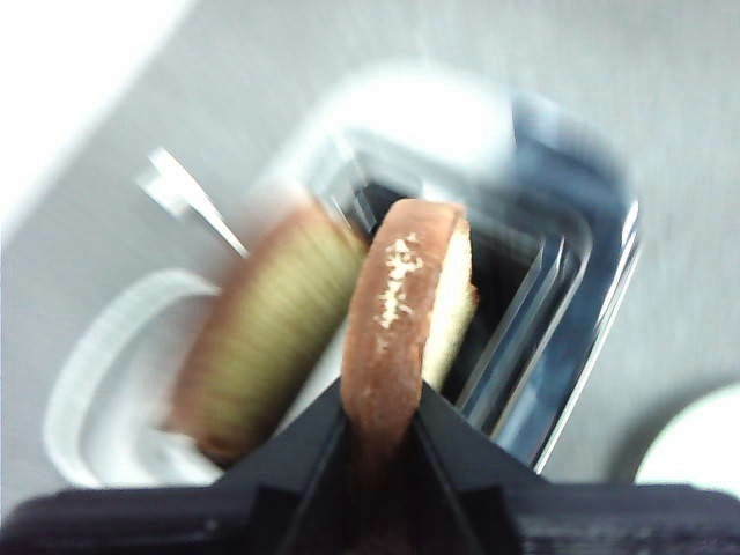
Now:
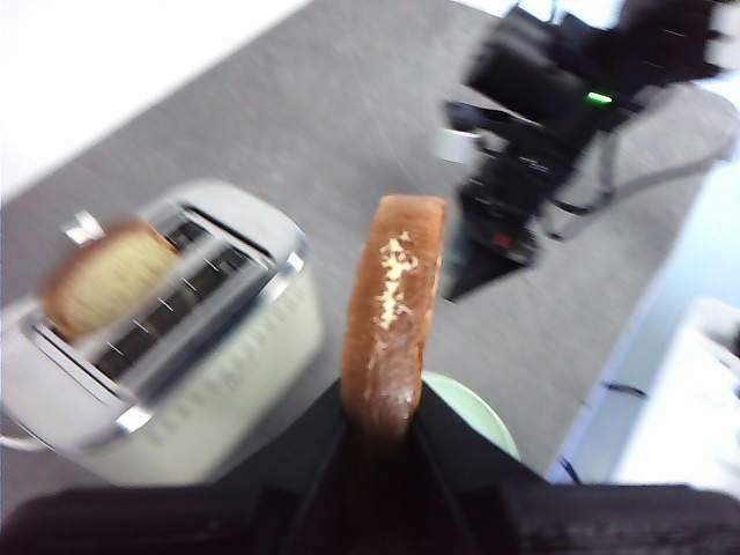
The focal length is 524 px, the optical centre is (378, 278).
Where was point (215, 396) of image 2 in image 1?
hidden
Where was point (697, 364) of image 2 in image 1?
out of view
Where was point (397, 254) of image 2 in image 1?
moved
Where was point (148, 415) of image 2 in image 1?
out of view
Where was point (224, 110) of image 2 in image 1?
out of view
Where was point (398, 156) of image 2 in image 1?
out of view
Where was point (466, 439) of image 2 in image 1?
on the gripper
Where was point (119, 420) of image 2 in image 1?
out of view
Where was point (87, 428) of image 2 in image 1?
out of view
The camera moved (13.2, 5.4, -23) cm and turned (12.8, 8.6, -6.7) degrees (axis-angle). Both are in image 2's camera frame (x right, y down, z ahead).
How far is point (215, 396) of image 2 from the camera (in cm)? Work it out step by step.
In image 1: hidden, so can't triangulate
Depth by eye ≈ 43.4 cm
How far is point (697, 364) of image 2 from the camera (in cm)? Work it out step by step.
In image 1: out of view, so can't triangulate
Depth by eye ≈ 58.5 cm
